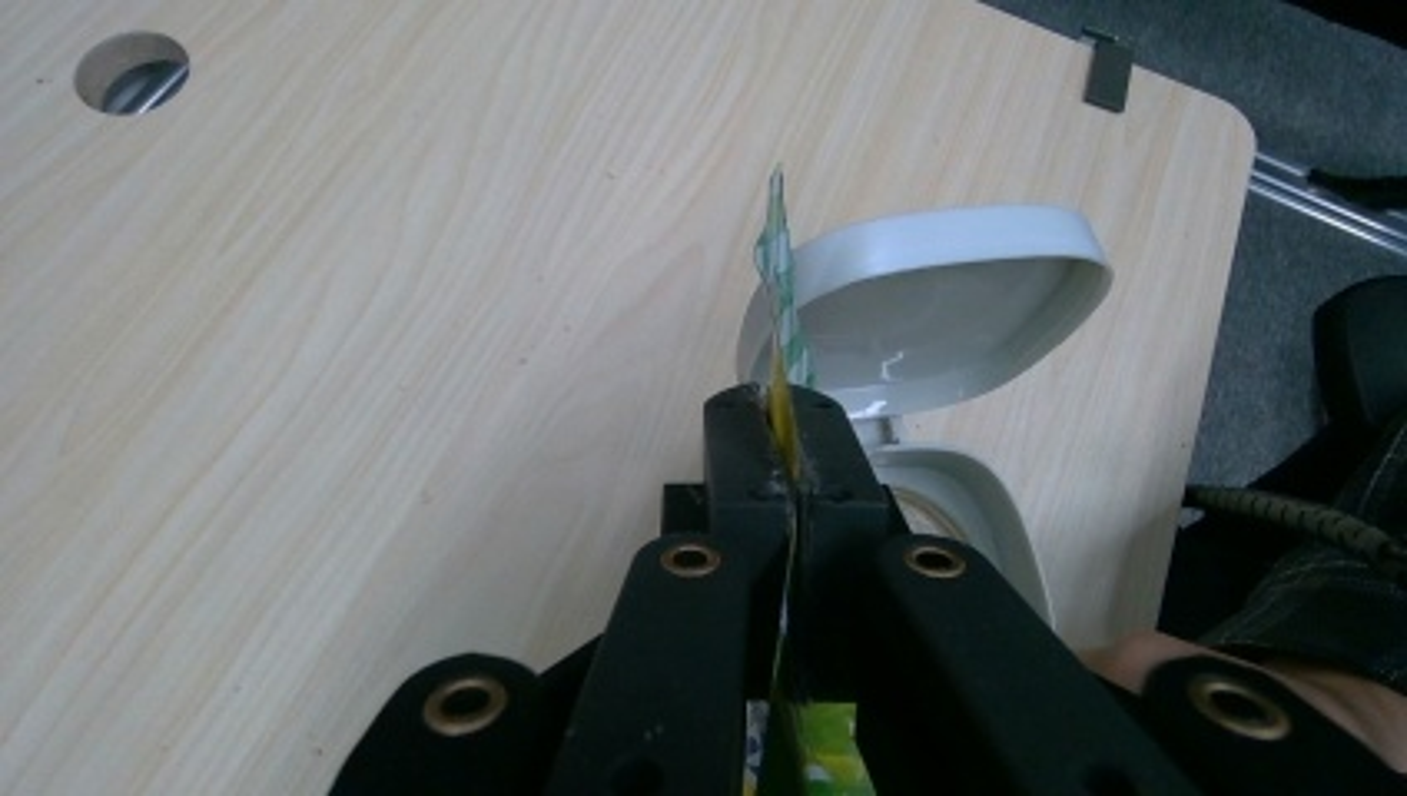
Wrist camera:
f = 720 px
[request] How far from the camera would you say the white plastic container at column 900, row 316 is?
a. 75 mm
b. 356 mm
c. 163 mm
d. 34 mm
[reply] c.
